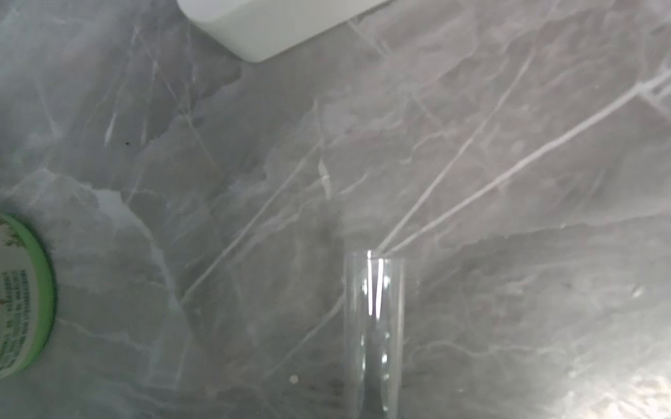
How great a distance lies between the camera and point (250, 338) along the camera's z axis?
11.8cm

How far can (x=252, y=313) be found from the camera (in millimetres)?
118

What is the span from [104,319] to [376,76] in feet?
0.426

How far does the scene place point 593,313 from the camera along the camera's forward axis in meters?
0.081

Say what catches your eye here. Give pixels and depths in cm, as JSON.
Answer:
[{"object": "open-mouthed test tube", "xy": [376, 322], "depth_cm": 10.2}]

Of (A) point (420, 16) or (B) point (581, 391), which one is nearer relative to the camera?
(B) point (581, 391)

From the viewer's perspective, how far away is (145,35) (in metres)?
0.141

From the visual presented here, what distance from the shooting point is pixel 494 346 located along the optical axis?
8.9 centimetres

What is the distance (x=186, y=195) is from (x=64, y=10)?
87 mm

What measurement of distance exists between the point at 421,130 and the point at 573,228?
49mm

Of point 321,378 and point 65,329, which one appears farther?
point 65,329

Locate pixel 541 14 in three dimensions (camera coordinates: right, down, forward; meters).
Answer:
(0.055, -0.049, 0.092)

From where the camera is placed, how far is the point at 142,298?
135 millimetres

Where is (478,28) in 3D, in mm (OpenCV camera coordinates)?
(40, -47, 98)

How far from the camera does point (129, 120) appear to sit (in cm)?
14.2

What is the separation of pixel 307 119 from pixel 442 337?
0.075m

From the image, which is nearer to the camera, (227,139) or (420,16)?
(420,16)

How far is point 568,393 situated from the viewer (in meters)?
0.082
